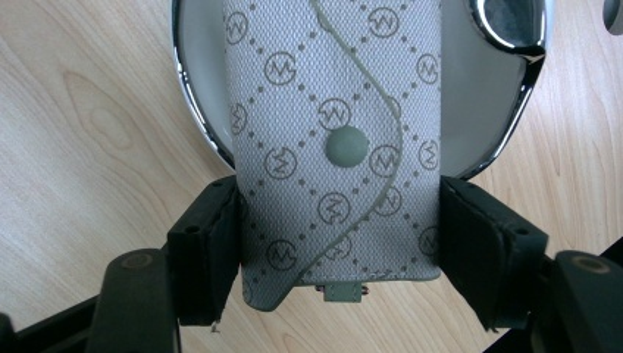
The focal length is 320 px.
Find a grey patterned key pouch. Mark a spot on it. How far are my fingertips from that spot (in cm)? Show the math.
Where the fingertips would meet: at (336, 200), depth ≈ 11.2 cm
Grey patterned key pouch: at (334, 69), depth ≈ 7.8 cm
Ahead = object depth − fingertip depth = 7.8 − 11.2 = -3.4 cm
Right of the fingertips ≈ -0.3 cm
Down from the fingertips ≈ -3.4 cm
Straight-line distance = √(ahead² + right² + down²) = √((-3.4)² + (-0.3)² + (-3.4)²) = 4.8 cm
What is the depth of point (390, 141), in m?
0.080
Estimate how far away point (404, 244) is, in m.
0.086
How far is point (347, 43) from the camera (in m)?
0.077
